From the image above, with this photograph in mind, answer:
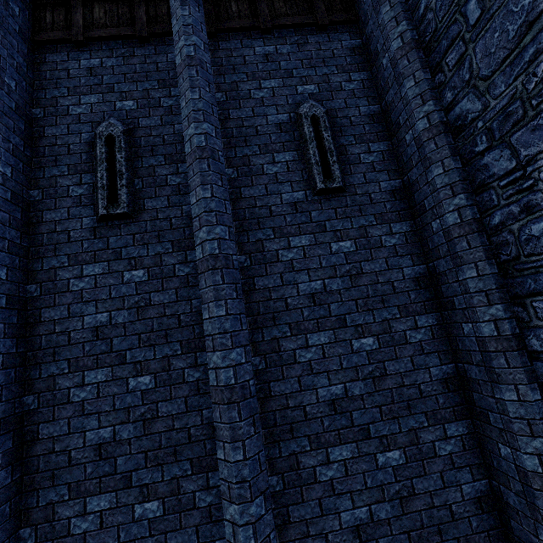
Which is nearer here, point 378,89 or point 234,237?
point 234,237

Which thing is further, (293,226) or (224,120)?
(224,120)

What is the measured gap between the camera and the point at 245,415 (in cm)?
294

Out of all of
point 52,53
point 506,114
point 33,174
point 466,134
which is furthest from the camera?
point 52,53

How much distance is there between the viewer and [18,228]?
12.7ft

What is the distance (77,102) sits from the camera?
459 centimetres

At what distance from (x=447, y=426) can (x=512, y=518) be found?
116 cm

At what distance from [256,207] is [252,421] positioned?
299 cm

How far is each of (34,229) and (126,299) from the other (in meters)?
1.80

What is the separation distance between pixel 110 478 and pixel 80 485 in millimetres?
369

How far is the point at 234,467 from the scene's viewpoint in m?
2.79

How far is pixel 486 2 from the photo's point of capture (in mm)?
3129

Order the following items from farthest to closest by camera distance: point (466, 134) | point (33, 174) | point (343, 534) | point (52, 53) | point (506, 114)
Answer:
point (52, 53) → point (33, 174) → point (466, 134) → point (343, 534) → point (506, 114)

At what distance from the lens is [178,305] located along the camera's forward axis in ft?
12.9

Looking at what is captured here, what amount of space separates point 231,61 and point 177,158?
217 cm

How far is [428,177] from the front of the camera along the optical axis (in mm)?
4016

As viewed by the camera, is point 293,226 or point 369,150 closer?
point 293,226

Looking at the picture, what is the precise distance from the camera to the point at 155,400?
3.65m

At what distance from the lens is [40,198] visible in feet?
13.7

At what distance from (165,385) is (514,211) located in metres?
4.85

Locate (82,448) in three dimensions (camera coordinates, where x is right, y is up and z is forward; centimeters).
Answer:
(-242, -227, 348)

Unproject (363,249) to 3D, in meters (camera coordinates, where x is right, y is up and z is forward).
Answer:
(1.45, 0.35, 4.28)

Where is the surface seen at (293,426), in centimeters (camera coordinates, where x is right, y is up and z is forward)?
(29, -209, 366)
